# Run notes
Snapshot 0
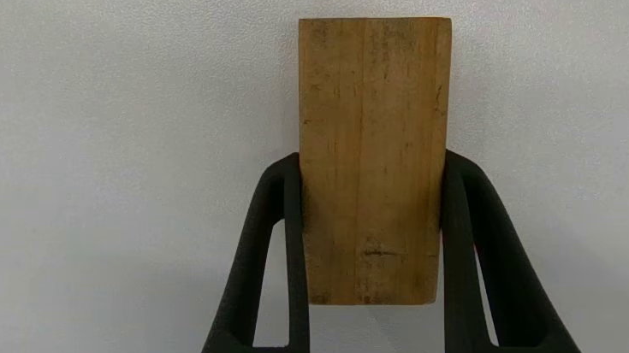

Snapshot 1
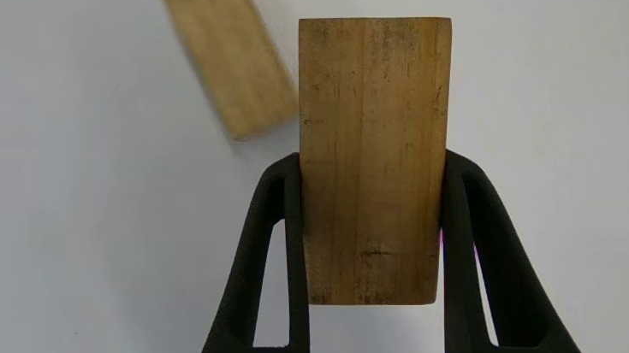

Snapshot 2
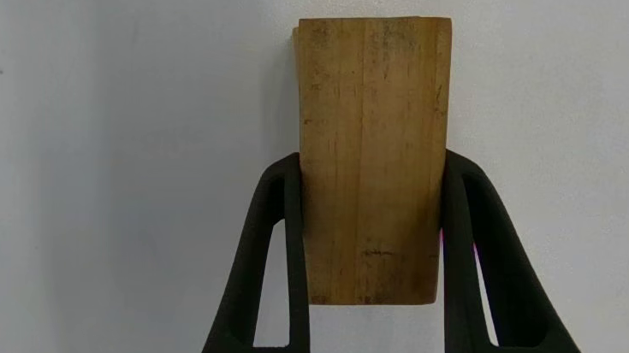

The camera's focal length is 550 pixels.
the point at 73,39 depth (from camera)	176 mm.
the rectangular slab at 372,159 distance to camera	113 mm.
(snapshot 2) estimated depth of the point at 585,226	205 mm.
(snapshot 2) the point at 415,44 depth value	108 mm.
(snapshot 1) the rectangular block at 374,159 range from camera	125 mm.
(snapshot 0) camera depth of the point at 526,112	150 mm.
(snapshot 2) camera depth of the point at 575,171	201 mm.
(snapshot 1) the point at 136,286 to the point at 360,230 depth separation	123 mm.
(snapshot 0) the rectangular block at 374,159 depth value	123 mm.
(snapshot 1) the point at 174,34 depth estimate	253 mm.
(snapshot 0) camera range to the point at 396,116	120 mm.
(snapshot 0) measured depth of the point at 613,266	161 mm.
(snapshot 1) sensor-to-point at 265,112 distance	212 mm.
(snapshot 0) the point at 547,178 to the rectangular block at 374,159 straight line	61 mm.
